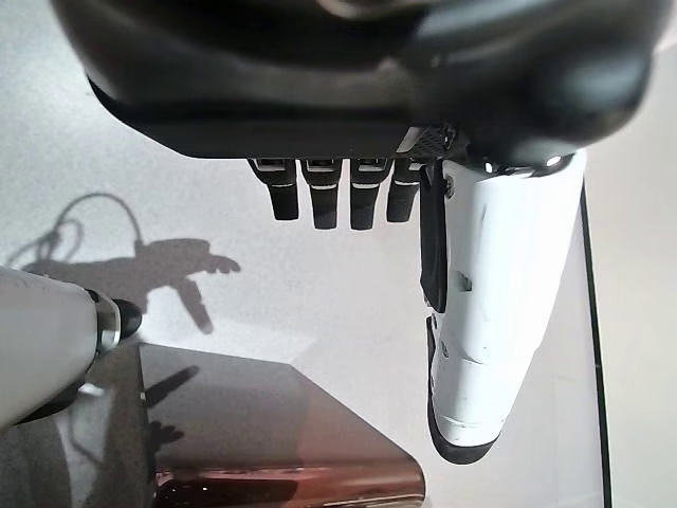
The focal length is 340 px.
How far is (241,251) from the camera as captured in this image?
0.613m

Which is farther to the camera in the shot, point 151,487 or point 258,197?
point 258,197

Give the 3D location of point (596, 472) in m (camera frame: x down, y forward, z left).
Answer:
(0.821, 1.253, -0.912)

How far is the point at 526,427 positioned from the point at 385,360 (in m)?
0.614

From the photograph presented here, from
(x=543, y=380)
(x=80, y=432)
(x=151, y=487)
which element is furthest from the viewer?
(x=543, y=380)

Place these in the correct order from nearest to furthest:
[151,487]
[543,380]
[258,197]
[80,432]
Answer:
[151,487] < [80,432] < [258,197] < [543,380]

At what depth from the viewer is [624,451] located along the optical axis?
1272 millimetres

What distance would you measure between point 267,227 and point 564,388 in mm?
1192

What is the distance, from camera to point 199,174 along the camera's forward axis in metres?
0.591

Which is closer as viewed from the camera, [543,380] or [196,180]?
[196,180]

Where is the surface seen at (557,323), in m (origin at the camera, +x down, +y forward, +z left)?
(0.269, 1.243, -0.761)

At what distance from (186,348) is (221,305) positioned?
0.084 meters

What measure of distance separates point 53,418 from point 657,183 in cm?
185.6

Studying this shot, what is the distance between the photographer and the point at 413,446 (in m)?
0.780

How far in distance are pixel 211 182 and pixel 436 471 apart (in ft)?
2.658

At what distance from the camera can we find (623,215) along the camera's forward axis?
4.549 ft

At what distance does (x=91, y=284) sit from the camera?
1.598 ft

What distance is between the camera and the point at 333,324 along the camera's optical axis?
0.698 metres

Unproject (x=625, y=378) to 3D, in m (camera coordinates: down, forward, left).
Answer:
(0.494, 1.307, -1.063)

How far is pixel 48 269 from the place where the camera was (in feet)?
1.520

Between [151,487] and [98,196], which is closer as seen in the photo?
[151,487]

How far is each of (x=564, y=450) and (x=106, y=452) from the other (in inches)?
51.85

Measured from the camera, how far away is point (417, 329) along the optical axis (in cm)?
82.9
